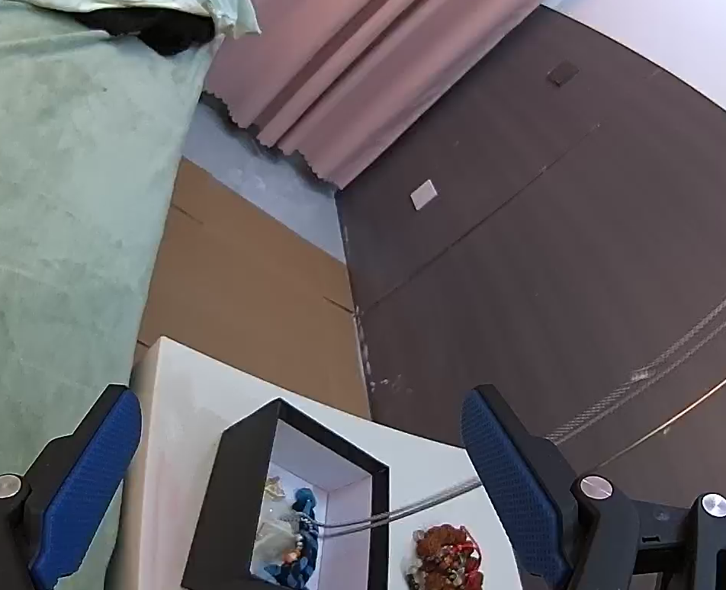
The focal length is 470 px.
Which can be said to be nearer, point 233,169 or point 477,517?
point 477,517

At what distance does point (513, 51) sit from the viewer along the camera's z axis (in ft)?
4.867

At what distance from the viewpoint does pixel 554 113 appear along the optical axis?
1.230 metres

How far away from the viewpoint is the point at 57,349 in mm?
230

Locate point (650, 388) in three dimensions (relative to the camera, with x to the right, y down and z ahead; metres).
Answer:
(0.544, 0.181, 0.754)

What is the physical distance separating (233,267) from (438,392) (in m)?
0.596

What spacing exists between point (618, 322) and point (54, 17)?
1.069 metres

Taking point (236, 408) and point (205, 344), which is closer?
point (236, 408)

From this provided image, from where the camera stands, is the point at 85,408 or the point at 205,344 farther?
the point at 205,344

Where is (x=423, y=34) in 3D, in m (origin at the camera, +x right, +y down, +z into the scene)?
(0.231, -0.875, 1.418)

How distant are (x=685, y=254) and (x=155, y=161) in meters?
0.956

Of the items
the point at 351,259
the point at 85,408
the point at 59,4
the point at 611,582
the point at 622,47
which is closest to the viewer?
the point at 611,582

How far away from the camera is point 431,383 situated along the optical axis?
3.747 feet

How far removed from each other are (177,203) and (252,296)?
1.019 ft

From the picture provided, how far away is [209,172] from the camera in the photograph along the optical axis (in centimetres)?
131.1

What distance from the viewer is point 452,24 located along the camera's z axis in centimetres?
141.1

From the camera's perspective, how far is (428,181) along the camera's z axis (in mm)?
1518

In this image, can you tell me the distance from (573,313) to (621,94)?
2.116 feet

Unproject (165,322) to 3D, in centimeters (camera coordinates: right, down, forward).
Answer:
(-39.0, 6.0, 87.7)

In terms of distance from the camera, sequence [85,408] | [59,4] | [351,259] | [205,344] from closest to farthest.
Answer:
[85,408], [59,4], [205,344], [351,259]

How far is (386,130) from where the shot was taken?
167.5 centimetres

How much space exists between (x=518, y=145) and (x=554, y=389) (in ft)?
2.415

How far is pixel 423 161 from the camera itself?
5.205ft
